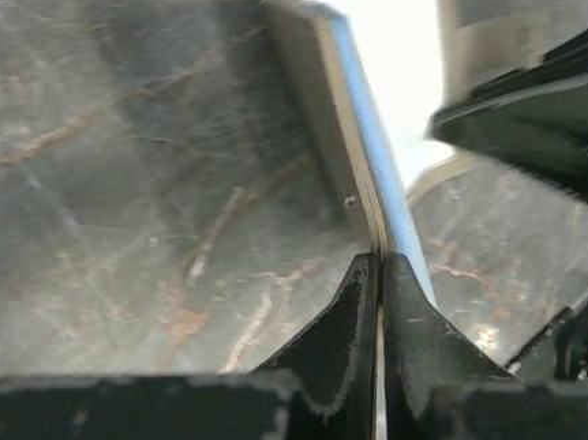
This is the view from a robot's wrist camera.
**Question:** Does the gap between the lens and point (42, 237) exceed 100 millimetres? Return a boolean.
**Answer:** true

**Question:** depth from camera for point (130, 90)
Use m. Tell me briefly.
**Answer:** The camera sees point (130, 90) at a depth of 0.169 metres.

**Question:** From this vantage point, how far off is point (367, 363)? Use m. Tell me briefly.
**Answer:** Relative to the camera, point (367, 363) sits at a depth of 0.085 metres.

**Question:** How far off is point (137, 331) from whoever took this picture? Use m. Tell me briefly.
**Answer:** The z-distance from the camera to point (137, 331) is 0.187 metres.

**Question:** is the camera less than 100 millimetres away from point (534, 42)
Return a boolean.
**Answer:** false

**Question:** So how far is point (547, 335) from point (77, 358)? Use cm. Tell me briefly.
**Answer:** The estimated distance from point (77, 358) to point (547, 335) is 32.0 centimetres.

